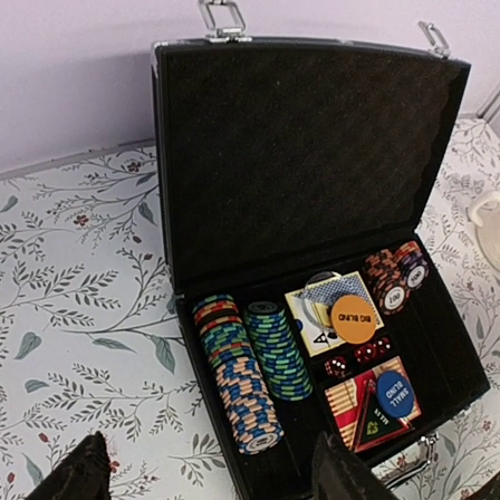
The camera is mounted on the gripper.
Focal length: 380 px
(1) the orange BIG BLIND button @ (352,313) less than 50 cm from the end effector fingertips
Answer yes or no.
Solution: Yes.
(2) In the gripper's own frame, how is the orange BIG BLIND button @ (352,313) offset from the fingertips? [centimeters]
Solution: The gripper should go 13.2 cm to the right, 10.2 cm down and 22.5 cm forward.
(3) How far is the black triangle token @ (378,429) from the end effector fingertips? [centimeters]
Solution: Roughly 27.4 cm.
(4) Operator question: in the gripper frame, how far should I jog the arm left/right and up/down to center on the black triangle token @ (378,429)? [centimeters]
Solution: To center the black triangle token @ (378,429) on the tool axis, the gripper moves 15.1 cm to the right and 17.7 cm down.
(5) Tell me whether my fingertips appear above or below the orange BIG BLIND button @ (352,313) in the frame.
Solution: The fingertips appear below the orange BIG BLIND button @ (352,313) in the frame.
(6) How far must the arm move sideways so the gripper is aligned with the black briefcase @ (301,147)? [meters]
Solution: Approximately 0.071 m to the right.
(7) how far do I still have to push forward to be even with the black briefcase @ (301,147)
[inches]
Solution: 9.2 in forward.
